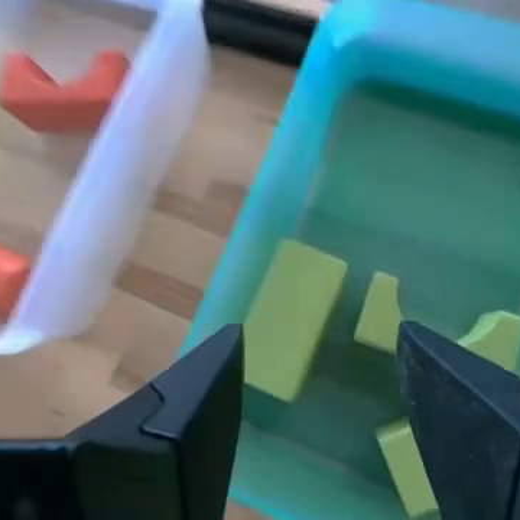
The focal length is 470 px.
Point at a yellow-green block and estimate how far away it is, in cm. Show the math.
Position in the image: (299, 288)
Edges: (259, 388), (316, 250)
Size in pixels = sqrt((316 - 259)**2 + (388 - 250)**2) = 149 px
Real size ~ 6.1 cm
Distance = focal length * real size / size in pixels = 470 * 6.1 / 149 = 19.2 cm
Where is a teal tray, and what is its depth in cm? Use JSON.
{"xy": [470, 156], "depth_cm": 22.6}
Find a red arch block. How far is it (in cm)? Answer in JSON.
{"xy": [59, 109], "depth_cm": 23.4}
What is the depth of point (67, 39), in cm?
27.4
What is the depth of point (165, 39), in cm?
19.3
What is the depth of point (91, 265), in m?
0.21
